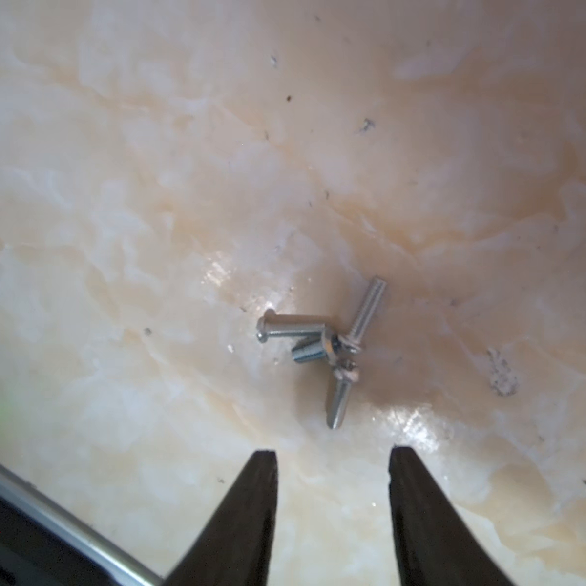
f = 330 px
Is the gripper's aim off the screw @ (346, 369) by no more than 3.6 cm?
Yes.
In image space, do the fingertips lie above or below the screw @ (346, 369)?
Below.
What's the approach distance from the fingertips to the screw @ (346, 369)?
Approx. 2.5 cm.
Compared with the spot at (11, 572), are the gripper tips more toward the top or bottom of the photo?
Top.
